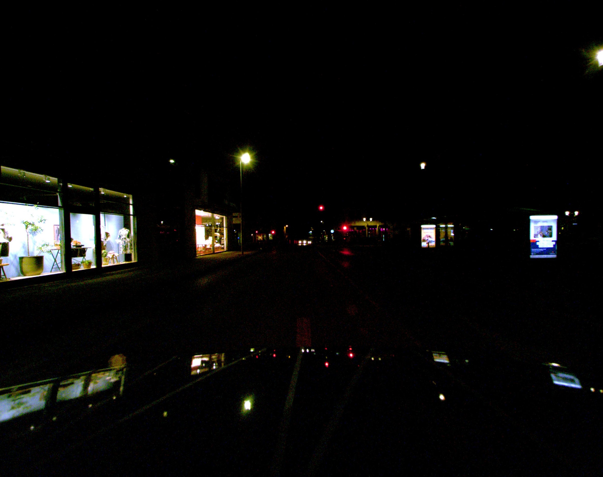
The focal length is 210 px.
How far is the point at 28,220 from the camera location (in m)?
6.63

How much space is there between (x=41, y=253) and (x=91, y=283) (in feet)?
5.49

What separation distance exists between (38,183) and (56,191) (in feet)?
5.19

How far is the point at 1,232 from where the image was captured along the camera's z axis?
6136 mm

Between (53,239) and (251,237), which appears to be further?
(251,237)

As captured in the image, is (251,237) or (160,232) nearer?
(160,232)

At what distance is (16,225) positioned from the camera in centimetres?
670

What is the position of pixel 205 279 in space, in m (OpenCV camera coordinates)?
(-3.92, 1.57, 8.55)

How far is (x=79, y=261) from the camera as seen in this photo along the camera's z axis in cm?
852

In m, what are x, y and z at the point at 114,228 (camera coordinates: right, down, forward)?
(-8.91, -0.60, 10.04)

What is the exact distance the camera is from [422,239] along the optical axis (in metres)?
17.7

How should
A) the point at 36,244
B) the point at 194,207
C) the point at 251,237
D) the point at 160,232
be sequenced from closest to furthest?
1. the point at 36,244
2. the point at 160,232
3. the point at 194,207
4. the point at 251,237

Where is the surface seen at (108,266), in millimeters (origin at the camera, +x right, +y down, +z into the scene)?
(-8773, 1135, 9555)

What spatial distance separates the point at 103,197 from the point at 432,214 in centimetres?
4101

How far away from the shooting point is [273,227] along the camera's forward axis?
53.0 meters

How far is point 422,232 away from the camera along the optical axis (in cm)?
1767

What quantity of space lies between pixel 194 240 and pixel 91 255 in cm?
648

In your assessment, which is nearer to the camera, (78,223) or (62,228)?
(62,228)

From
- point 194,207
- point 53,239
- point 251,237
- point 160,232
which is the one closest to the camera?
point 53,239

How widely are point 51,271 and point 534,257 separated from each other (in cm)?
1931

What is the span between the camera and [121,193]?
9.47 metres

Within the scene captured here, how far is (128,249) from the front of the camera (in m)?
10.0

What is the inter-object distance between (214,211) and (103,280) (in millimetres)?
10792
